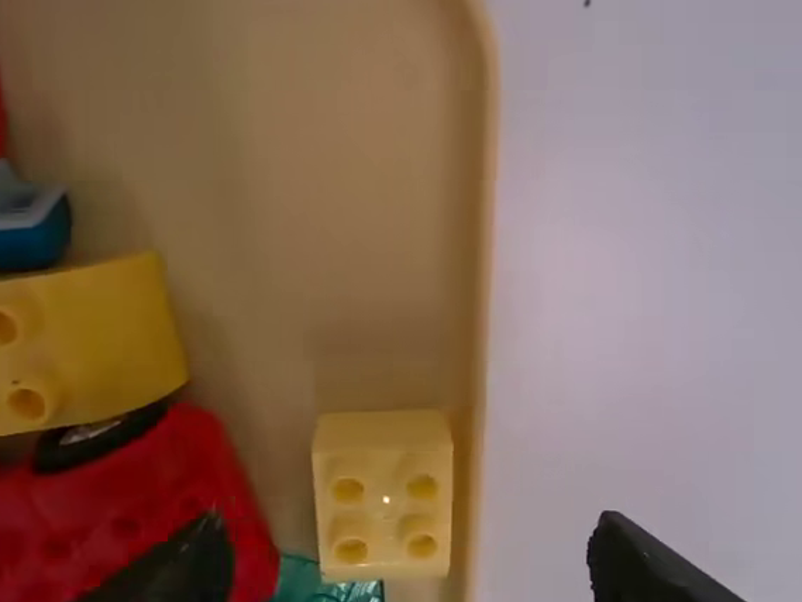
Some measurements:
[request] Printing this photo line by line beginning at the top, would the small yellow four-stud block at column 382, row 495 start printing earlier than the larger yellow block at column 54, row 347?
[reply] no
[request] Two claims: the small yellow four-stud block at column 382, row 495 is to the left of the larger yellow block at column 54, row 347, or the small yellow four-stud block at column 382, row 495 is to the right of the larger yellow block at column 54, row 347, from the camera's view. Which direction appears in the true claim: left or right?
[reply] right
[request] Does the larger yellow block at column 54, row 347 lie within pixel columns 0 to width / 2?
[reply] yes
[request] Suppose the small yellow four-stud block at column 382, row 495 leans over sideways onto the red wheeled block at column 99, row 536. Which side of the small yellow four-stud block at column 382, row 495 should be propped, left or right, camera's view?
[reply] left
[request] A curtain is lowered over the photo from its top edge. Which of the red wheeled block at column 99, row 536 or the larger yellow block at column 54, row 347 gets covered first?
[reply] the larger yellow block
